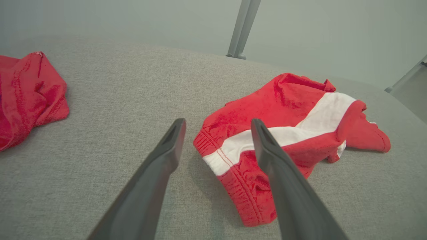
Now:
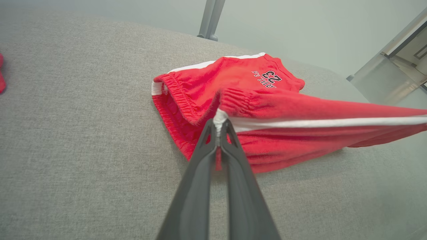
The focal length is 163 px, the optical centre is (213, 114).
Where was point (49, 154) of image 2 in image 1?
[110, 179]
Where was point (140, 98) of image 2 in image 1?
[189, 121]
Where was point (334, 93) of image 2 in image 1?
[381, 110]
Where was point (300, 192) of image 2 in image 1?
[363, 225]
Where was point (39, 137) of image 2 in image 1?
[101, 161]
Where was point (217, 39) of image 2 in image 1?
[245, 57]
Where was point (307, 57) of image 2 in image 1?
[339, 71]
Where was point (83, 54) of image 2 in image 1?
[134, 80]
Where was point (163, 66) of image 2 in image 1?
[206, 88]
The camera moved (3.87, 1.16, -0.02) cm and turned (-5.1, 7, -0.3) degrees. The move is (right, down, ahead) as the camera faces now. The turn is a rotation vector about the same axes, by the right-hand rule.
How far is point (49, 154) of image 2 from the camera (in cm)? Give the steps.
Same point in image 1: (110, 179)
Lens distortion: too large to triangulate
Estimated depth ≈ 15.6 cm
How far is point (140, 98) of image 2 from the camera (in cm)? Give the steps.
Same point in image 1: (189, 121)
Lens distortion: small
Without the rotation = (189, 121) rotated by (5.1, -7, 0.3) degrees = (168, 106)
Parallax in x = 168 − 140 = 28 px
Pixels from centre = 168 − 213 = -45 px
Depth = (focal length × move right − pixels from centre × move ahead) / parallax = (163 × 3.87 − (-45) × (-0.02)) / 28 = (630.81 − 0.9) / 28 = 629.91 / 28 = 22.5 cm
